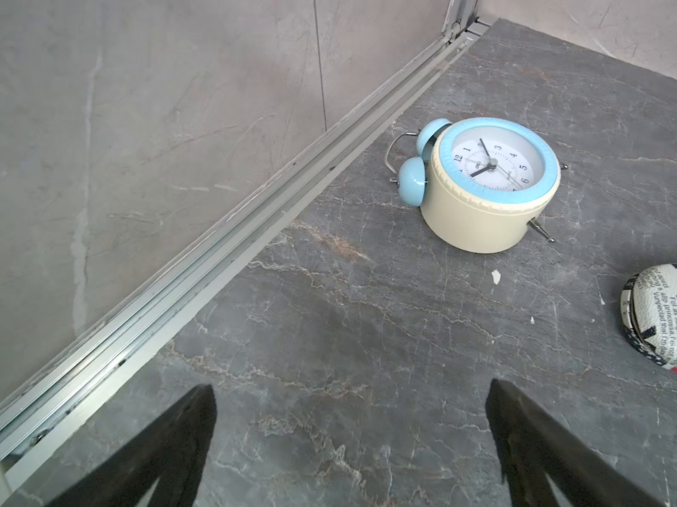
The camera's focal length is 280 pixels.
What depth does the camera see the alarm clock near column 491, row 184 at, in cm? Digits only. -> 17.9
What depth does the camera see the surface at column 419, row 29 at, in cm? Digits only. -> 35.0
What depth does the camera see the surface at column 315, row 396 at, in cm? Digits only. -> 17.4
